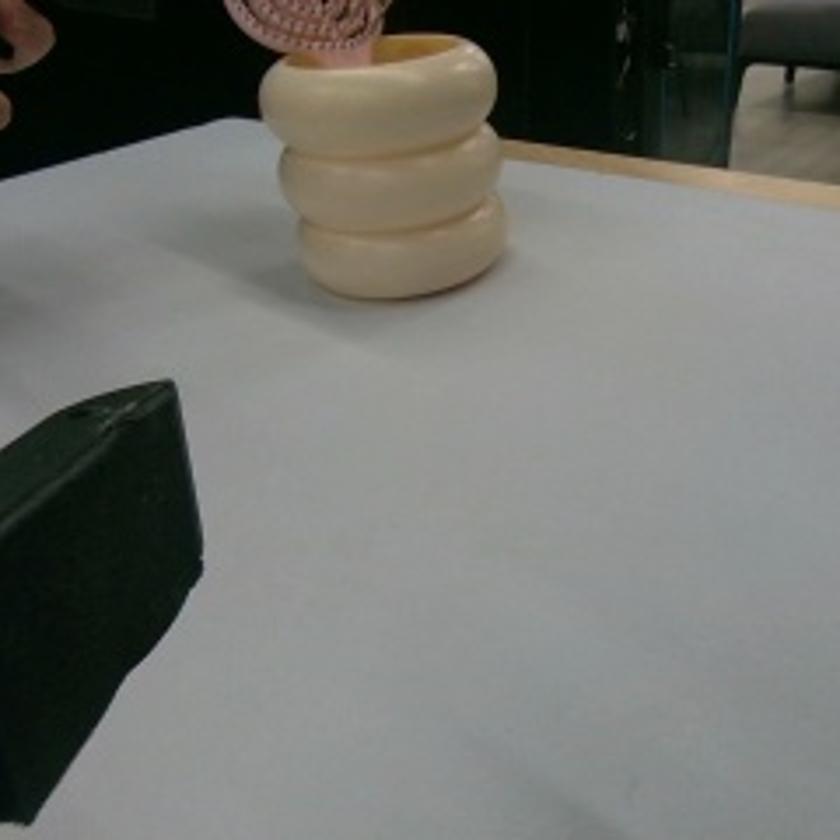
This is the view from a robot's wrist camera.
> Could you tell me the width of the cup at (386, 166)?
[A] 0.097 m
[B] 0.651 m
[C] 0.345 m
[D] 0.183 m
A
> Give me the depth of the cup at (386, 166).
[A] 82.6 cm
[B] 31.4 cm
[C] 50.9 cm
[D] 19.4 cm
B
